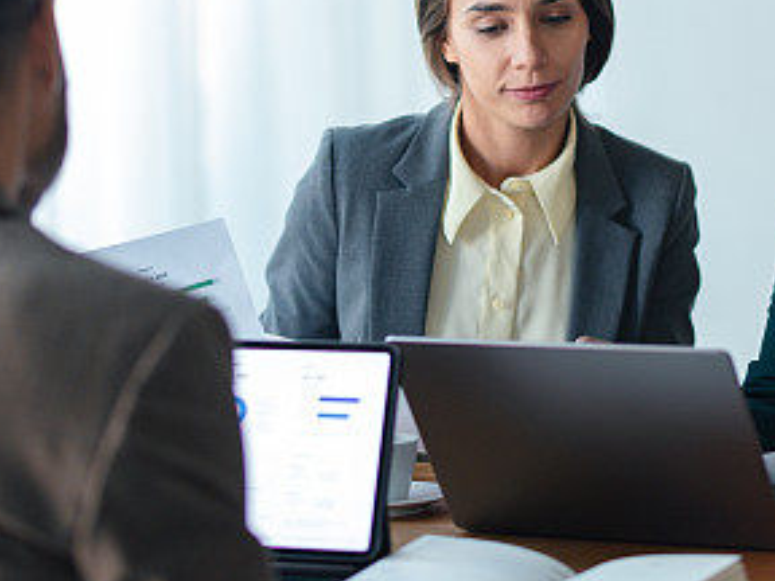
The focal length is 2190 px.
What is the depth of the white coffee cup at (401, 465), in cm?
223.4
